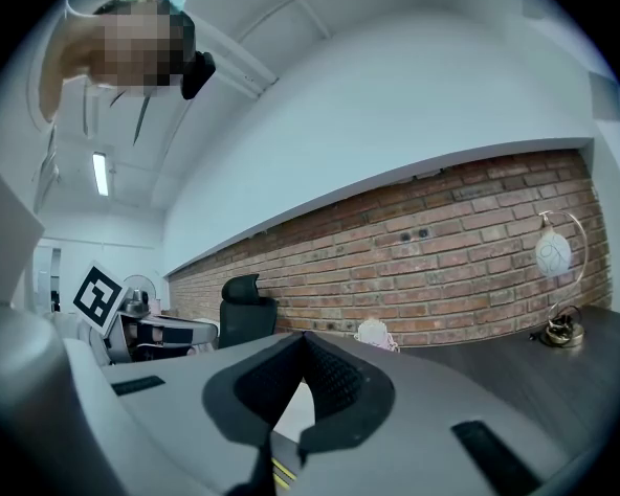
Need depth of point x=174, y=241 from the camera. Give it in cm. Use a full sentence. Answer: From the viewpoint of this photo, point x=174, y=241 is 208.4 cm away.
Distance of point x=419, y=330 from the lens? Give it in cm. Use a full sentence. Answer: In camera coordinates, point x=419, y=330 has a depth of 50.0 cm.
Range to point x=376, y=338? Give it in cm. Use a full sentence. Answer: Measured from the camera, point x=376, y=338 is 43.3 cm away.
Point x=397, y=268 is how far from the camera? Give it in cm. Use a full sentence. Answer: From where the picture was taken, point x=397, y=268 is about 58.2 cm away.
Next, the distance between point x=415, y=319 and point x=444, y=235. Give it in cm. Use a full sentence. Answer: A string stretched from point x=415, y=319 to point x=444, y=235 would measure 33.9 cm.
